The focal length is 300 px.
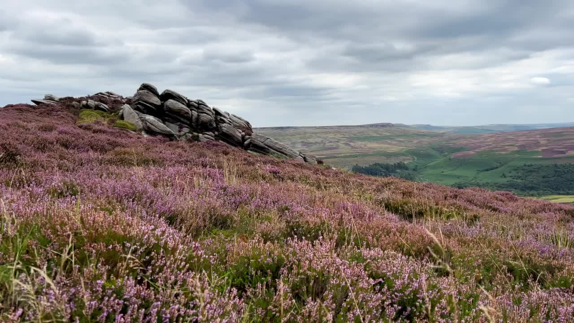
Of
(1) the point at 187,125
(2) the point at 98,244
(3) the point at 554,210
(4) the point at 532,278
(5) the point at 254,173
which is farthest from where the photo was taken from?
(1) the point at 187,125

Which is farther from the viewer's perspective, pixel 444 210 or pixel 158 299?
pixel 444 210

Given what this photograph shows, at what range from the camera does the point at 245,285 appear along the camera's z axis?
2.71 m

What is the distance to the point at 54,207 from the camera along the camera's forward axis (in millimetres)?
3016

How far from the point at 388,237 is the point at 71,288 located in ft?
12.6

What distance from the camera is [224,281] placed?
245cm

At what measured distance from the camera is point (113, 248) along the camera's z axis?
2.39m

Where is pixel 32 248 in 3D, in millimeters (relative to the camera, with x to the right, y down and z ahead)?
(-1903, 648, 2240)

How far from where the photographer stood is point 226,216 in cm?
502

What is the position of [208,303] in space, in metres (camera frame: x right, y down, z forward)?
(-0.53, 0.96, 2.02)

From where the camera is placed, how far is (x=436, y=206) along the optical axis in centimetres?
952

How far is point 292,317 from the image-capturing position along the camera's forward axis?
82.1 inches

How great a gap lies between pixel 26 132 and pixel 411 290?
15089 mm

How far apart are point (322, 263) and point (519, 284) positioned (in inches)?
109

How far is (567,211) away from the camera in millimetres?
12953

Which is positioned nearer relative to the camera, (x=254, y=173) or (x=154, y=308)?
(x=154, y=308)

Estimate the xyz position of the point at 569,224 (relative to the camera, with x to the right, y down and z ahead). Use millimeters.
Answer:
(9133, 2024, 9711)

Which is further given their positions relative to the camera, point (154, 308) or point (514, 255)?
point (514, 255)

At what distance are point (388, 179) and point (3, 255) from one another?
1534 centimetres

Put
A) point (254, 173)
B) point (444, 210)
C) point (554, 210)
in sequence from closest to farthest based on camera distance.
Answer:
point (444, 210) → point (254, 173) → point (554, 210)

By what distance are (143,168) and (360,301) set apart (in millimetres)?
7682

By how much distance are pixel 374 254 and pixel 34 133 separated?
14.5m

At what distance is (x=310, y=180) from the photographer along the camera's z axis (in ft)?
39.0
